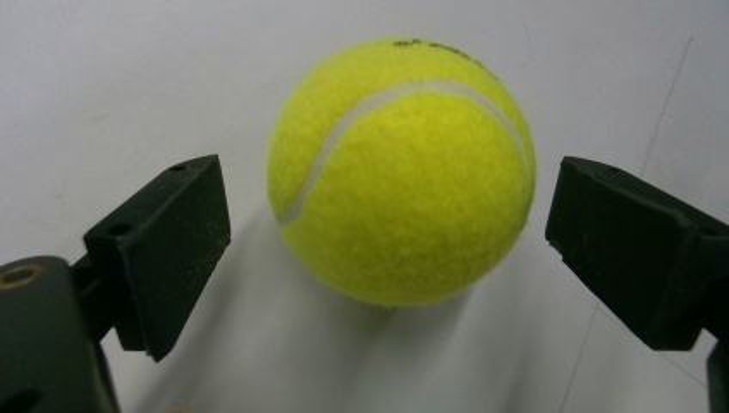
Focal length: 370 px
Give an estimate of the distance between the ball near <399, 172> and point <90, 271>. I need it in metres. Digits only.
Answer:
0.055
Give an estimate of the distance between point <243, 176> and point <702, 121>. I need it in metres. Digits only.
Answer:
0.224
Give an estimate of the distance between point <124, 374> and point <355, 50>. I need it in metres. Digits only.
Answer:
0.099
